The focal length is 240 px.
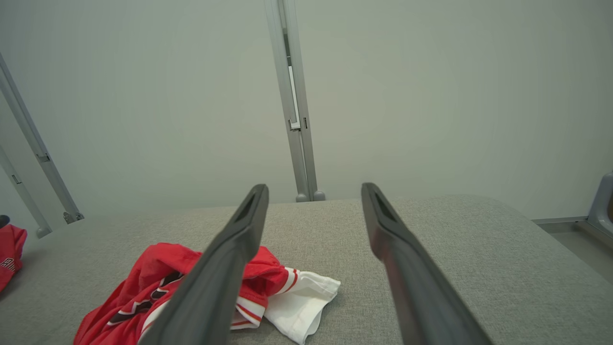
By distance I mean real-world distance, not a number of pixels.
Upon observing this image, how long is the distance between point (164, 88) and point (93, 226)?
1.319 feet

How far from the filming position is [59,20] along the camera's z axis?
0.606m

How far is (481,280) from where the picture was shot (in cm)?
26.9

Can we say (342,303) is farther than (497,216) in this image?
No

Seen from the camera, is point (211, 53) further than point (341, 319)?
Yes

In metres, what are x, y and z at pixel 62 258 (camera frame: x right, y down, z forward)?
(-0.431, 0.154, 0.392)

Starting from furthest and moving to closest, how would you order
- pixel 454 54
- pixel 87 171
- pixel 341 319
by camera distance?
1. pixel 87 171
2. pixel 454 54
3. pixel 341 319

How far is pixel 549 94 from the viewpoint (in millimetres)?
598

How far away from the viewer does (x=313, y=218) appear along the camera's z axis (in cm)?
42.2

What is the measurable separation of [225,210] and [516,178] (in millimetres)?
832

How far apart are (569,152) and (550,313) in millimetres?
707

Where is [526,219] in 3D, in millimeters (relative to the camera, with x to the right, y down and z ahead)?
(354, 79, 370)

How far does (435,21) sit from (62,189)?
4.195ft

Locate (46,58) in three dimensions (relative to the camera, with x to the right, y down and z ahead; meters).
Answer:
(-0.764, -0.331, 0.642)

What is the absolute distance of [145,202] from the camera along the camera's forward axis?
0.817m

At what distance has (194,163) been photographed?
0.754 meters

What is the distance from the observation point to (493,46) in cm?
56.5

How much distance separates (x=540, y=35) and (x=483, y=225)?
54.2cm

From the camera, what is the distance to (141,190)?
0.799 meters

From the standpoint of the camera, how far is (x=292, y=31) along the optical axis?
58.7cm

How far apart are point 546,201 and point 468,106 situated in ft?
1.430

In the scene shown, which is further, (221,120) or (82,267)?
(221,120)

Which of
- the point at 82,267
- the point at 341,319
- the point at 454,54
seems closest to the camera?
the point at 341,319
